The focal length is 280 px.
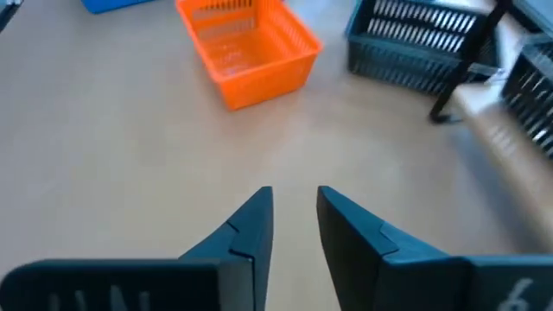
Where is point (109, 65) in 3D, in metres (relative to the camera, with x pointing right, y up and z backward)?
(-0.202, 0.110, -0.339)

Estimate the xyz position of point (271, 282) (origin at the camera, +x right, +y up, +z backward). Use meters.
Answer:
(-0.004, -0.092, -0.207)

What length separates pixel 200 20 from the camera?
328 mm

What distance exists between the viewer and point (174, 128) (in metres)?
0.284

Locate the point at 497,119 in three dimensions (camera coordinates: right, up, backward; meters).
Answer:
(0.189, 0.032, -0.241)

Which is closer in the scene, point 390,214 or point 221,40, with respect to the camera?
point 390,214

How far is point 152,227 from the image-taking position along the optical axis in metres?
0.231

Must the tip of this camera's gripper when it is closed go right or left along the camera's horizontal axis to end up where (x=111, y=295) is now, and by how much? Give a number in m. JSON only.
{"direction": "left", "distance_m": 0.031}

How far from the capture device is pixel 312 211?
0.777 feet

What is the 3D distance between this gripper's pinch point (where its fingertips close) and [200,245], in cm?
5.3

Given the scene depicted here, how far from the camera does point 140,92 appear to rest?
313 mm

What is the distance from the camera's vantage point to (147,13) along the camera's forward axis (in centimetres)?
39.8

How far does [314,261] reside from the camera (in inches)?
8.49

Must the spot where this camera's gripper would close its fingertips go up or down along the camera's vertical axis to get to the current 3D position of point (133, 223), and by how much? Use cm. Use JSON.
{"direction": "down", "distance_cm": 3.7}

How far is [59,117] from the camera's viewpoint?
294 millimetres

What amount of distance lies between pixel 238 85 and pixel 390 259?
0.745ft

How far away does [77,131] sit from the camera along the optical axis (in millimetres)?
283

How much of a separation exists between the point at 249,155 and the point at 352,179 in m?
0.097

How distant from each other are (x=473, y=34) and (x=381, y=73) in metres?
0.115

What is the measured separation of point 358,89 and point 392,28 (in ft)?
0.331

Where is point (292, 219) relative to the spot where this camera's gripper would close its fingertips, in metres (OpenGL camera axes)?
(0.002, -0.033, -0.124)

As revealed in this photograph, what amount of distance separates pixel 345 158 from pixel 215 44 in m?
0.214

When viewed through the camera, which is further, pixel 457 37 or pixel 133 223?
pixel 457 37

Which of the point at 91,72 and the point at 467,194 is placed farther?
the point at 91,72

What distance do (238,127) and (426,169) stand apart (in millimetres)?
182
